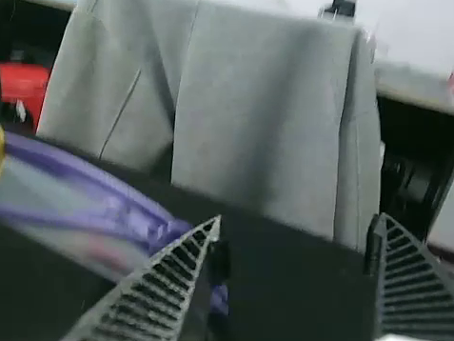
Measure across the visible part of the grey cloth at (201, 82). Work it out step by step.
True size ≈ 46.6 cm
Opposite edges: (66, 34), (379, 146)
Apparent size = √((379 - 66)² + (146 - 34)²) = 332 px
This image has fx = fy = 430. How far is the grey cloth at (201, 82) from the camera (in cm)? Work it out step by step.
Distance = focal length · true size / apparent size = 430 · 46.6 / 332 = 60.4 cm
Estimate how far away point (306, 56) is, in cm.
56.1
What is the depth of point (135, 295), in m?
0.09
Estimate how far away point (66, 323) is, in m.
0.31
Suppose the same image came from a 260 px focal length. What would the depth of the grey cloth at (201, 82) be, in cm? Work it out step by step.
Distance = focal length · true size / apparent size = 260 · 46.6 / 332 = 36.5 cm
